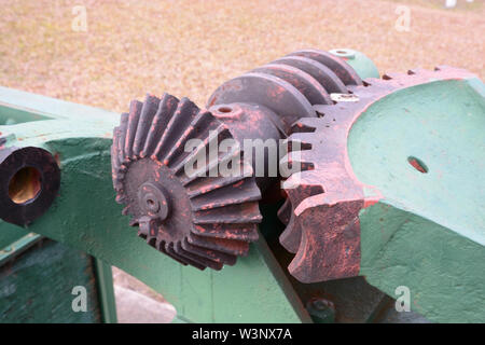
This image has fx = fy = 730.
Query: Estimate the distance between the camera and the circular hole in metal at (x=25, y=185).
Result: 796 millimeters
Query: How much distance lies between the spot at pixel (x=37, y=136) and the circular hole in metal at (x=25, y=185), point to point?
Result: 56 millimeters
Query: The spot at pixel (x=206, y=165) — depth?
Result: 669 millimeters
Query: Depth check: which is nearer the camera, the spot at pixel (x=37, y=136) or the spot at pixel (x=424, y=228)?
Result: the spot at pixel (x=424, y=228)
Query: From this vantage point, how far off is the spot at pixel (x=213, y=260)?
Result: 722 millimeters
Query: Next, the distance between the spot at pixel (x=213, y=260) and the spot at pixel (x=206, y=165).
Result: 107 millimeters
